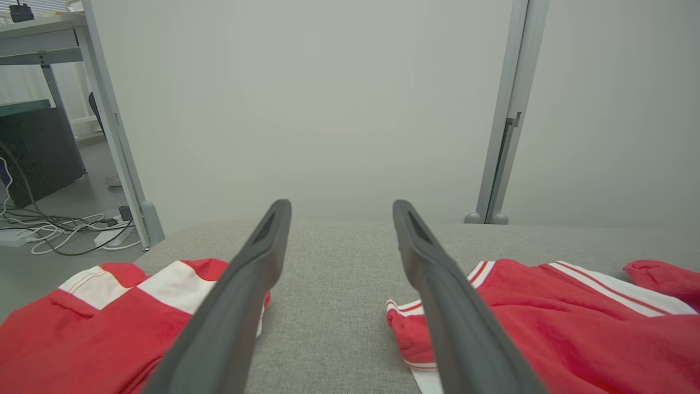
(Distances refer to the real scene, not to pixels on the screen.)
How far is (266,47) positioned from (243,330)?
672 millimetres

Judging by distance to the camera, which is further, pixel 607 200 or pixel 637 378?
pixel 607 200

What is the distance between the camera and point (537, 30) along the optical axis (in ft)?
1.773

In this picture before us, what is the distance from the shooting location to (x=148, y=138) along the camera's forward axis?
72.7cm

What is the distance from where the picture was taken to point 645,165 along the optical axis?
2.024ft

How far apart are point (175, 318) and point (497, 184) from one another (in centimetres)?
71.2

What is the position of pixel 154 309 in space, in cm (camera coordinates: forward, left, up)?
(22.2, 16.5, -10.3)

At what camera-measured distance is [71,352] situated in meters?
0.191

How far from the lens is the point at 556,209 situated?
68.6 centimetres

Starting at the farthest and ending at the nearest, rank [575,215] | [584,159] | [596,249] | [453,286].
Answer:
[575,215] > [584,159] > [596,249] > [453,286]

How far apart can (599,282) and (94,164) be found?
110.10 inches

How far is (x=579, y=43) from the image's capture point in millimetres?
539

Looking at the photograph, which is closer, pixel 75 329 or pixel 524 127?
pixel 75 329

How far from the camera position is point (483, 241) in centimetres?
37.7

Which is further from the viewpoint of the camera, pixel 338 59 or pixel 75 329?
pixel 338 59

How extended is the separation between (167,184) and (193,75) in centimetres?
33.4

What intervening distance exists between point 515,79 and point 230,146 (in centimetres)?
70.9

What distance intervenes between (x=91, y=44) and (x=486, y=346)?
1042 mm

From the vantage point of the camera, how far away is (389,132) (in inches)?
25.71

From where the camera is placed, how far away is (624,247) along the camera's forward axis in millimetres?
355

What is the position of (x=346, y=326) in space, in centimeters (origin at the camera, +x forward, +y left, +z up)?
(24.5, 0.2, -12.7)

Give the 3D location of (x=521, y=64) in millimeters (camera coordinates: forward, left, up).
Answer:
(570, -375, 270)

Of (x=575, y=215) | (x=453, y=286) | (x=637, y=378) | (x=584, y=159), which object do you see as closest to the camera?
(x=453, y=286)
